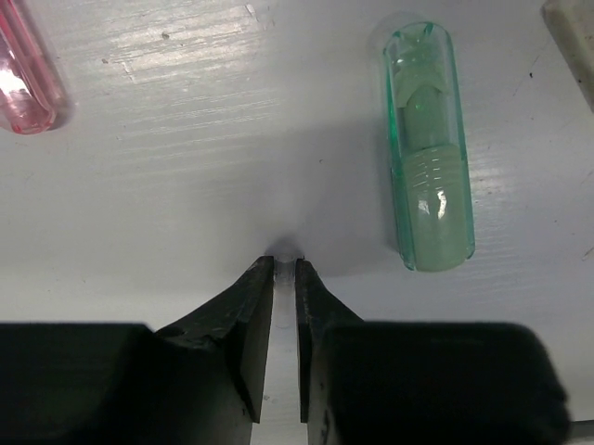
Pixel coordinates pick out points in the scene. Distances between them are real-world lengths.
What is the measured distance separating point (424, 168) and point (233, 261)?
0.267 ft

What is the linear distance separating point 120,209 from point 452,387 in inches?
5.39

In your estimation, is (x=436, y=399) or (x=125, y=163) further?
(x=125, y=163)

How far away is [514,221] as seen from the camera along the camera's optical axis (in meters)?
0.141

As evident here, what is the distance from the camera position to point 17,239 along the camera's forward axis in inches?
5.71

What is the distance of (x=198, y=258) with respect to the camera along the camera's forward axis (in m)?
0.149

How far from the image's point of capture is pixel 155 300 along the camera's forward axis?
158 mm

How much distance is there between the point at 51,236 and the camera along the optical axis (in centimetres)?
14.4

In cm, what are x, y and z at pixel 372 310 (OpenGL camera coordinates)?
(3.3, -3.7, -16.0)

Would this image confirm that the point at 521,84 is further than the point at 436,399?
Yes

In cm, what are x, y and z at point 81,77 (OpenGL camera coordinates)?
(-7.1, 4.9, -11.8)

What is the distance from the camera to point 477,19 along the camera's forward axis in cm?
11.1

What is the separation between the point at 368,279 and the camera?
0.503ft

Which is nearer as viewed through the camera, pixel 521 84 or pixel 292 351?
pixel 521 84

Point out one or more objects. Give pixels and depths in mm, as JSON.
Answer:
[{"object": "table", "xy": [186, 167], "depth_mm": 132}, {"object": "mint-green stub", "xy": [428, 148], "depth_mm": 116}]

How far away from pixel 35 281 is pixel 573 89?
21.7 cm

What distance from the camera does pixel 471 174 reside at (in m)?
0.132

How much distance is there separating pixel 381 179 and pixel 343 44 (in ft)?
0.156
